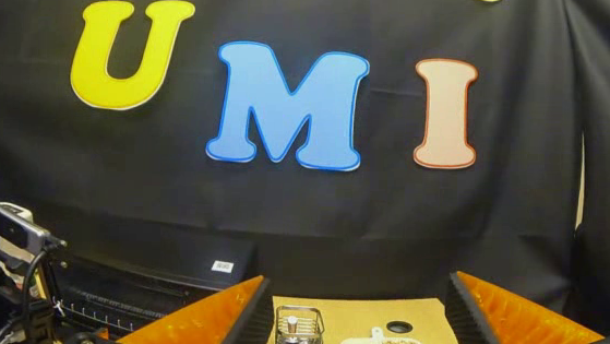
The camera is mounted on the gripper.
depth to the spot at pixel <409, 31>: 0.727 metres
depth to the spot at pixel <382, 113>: 0.735 metres
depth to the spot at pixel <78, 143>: 0.740 metres
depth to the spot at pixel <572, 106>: 0.702 metres
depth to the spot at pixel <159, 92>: 0.740 metres
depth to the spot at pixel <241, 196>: 0.751 metres
